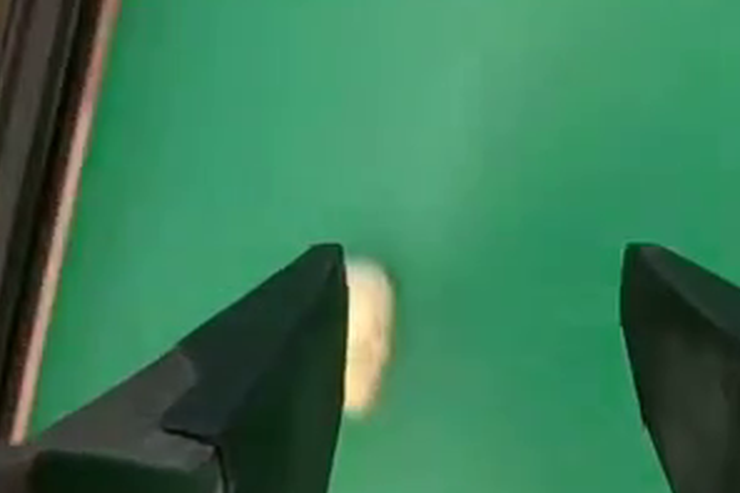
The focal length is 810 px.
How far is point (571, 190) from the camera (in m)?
0.193
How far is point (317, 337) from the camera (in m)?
0.085
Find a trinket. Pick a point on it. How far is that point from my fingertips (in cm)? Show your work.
Where the fingertips would meet: pixel (484, 286), depth ≈ 11.0 cm
Trinket: pixel (367, 327), depth ≈ 19.0 cm
Ahead = object depth - fingertip depth = 19.0 - 11.0 = 8.0 cm
Right of the fingertips ≈ -2.0 cm
Down from the fingertips ≈ 2.4 cm
Straight-line distance = √(ahead² + right² + down²) = √(8.0² + (-2.0)² + 2.4²) = 8.6 cm
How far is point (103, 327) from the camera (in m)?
0.210
